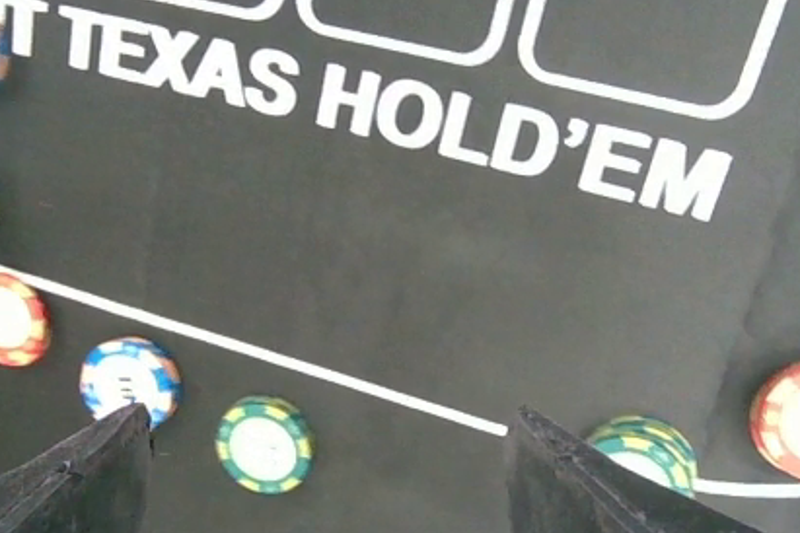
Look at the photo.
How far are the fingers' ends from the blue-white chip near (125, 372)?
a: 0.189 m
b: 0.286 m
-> a
